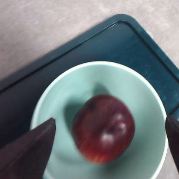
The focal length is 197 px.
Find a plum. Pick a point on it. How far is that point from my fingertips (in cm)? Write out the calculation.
Where the fingertips would meet: pixel (113, 122), depth ≈ 12.3 cm
Plum: pixel (103, 128), depth ≈ 17.4 cm
Forward = object depth - fingertip depth = 17.4 - 12.3 = 5.1 cm
Right of the fingertips ≈ -0.8 cm
Down from the fingertips ≈ 1.8 cm
Straight-line distance = sqrt(forward^2 + right^2 + down^2) = sqrt(5.1^2 + (-0.8)^2 + 1.8^2) = 5.5 cm
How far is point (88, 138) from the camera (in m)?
0.177
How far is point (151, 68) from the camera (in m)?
0.273
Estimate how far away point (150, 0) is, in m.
0.323
